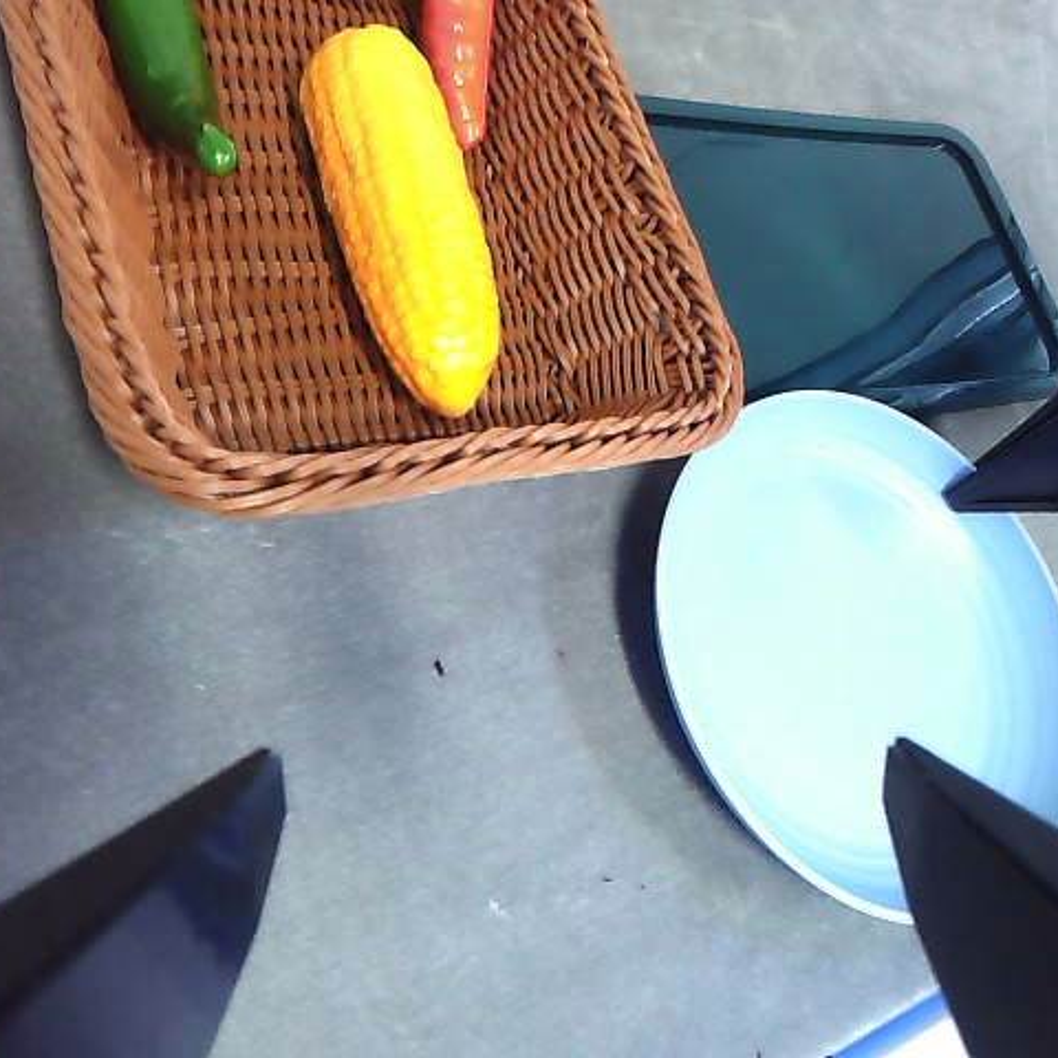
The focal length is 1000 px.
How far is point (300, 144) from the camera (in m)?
0.354
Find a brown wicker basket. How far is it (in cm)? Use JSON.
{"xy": [616, 265], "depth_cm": 35.4}
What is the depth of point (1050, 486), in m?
0.404
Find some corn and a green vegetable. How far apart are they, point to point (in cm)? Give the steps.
Corn: pixel (400, 210), depth ≈ 30.6 cm
Green vegetable: pixel (166, 76), depth ≈ 31.0 cm
Offset across the image ≈ 8.4 cm
Depth offset = 31.0 - 30.6 = 0.4 cm
Total distance = √(offset across the image² + depth offset²) = √(8.4² + 0.4²) = 8.4 cm
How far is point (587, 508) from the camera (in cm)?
36.7
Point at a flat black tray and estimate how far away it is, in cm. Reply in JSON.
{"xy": [836, 245], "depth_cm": 48.7}
